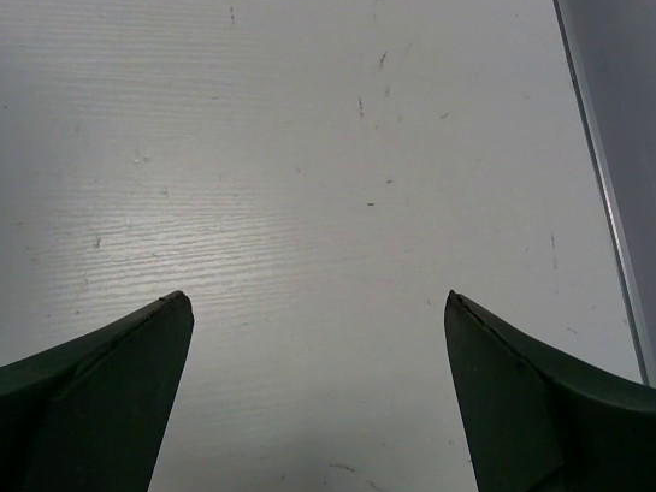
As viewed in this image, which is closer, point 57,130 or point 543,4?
point 57,130

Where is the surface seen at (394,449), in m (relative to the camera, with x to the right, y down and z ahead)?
(0.040, 0.122, 0.280)

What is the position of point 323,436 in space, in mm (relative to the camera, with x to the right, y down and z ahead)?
(-3, 110, 271)

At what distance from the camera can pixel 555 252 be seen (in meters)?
0.34

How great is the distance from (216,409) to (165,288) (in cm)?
7.4

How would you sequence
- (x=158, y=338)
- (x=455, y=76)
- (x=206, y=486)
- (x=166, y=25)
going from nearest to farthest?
(x=158, y=338), (x=206, y=486), (x=166, y=25), (x=455, y=76)

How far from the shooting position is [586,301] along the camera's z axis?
33.7 cm

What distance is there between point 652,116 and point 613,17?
9.9cm

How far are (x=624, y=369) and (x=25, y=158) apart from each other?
0.41 meters

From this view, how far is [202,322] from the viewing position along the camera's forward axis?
268 millimetres

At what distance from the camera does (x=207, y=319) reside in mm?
269

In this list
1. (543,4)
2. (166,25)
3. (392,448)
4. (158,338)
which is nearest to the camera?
(158,338)

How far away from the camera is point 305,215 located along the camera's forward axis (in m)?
0.30

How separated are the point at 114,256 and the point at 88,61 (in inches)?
4.73

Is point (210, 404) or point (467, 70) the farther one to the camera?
point (467, 70)

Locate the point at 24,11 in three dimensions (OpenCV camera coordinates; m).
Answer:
(-0.179, -0.138, 0.280)

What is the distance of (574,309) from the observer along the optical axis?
33.3 cm

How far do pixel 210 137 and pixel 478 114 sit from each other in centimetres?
19.4

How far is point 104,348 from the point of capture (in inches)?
3.82

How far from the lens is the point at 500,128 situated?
1.148 ft

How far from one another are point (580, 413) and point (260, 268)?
0.23 metres

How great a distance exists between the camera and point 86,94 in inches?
10.99

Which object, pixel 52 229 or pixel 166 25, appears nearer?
pixel 52 229
